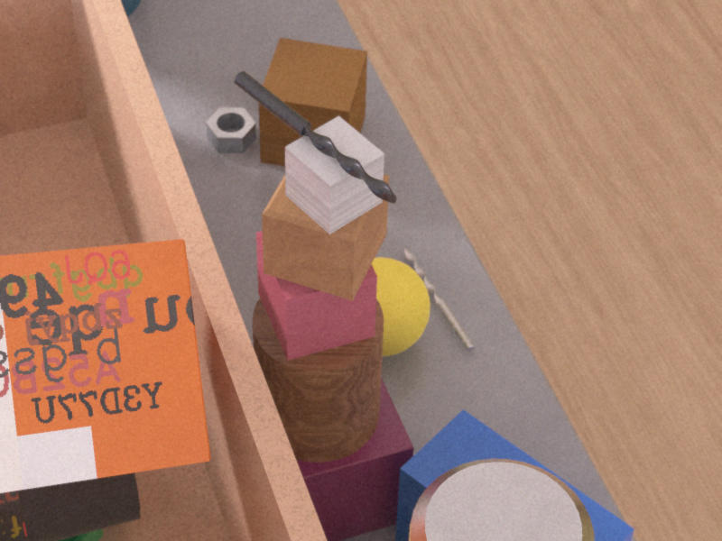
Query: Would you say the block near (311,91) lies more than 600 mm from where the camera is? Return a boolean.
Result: true
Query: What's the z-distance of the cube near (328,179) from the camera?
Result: 518 mm, roughly.
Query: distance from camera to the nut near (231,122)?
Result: 790 mm.
